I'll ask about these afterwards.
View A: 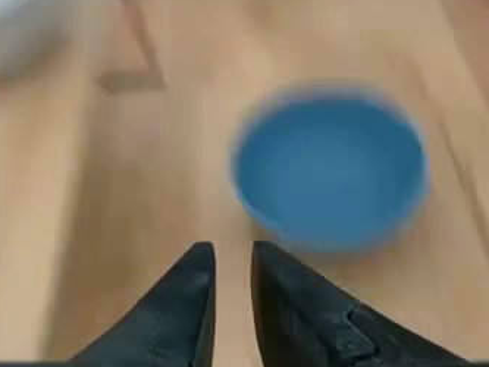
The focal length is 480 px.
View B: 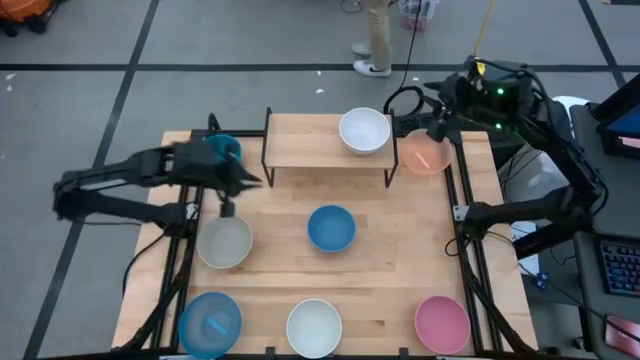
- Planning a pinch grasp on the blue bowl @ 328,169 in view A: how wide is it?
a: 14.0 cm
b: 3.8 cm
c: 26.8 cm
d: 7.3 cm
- a
